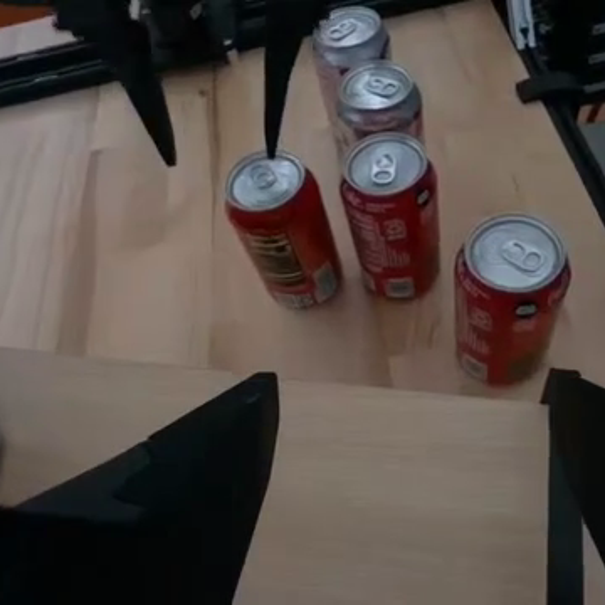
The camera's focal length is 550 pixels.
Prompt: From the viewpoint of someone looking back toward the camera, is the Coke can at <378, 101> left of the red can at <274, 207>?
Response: Yes.

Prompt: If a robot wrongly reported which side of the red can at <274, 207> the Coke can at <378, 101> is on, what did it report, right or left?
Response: Left.

